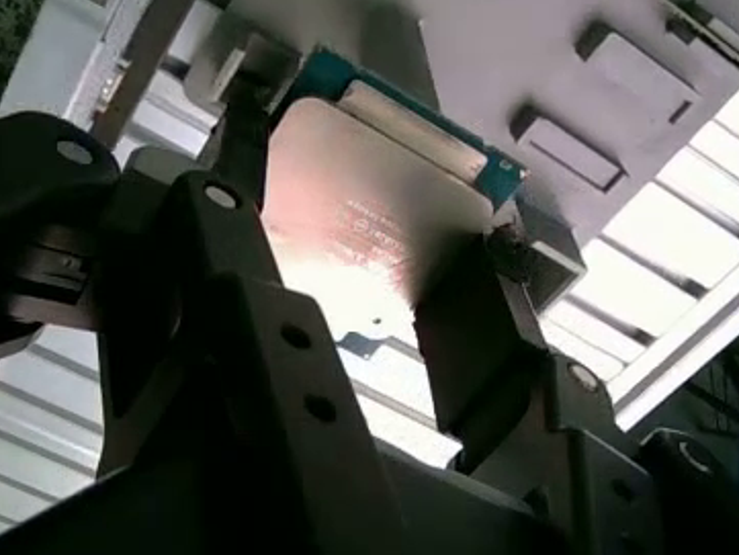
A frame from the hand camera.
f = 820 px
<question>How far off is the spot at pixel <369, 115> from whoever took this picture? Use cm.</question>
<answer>13.6 cm</answer>
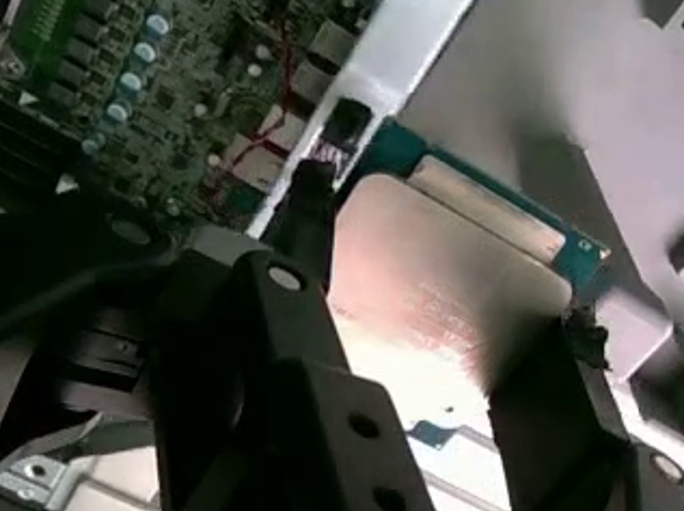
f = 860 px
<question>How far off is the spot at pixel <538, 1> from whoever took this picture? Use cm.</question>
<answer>35.2 cm</answer>
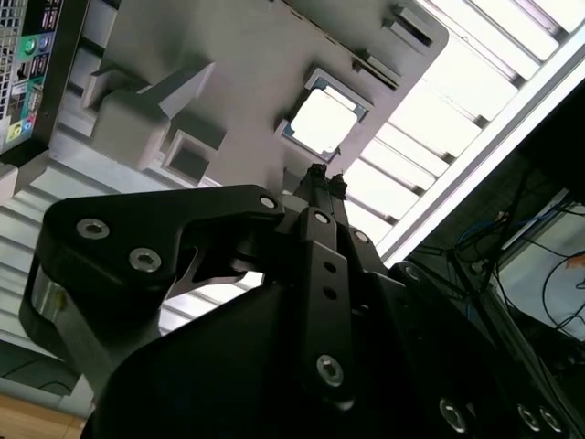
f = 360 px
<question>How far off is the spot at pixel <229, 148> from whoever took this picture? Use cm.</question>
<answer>32.0 cm</answer>
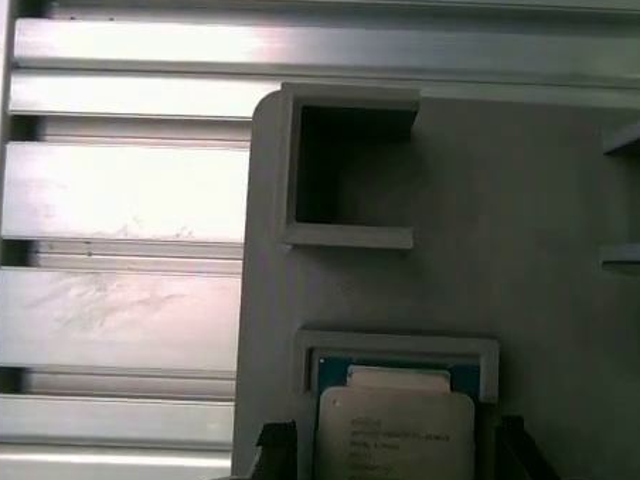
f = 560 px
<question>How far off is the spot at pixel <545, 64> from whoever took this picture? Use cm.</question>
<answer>17.5 cm</answer>
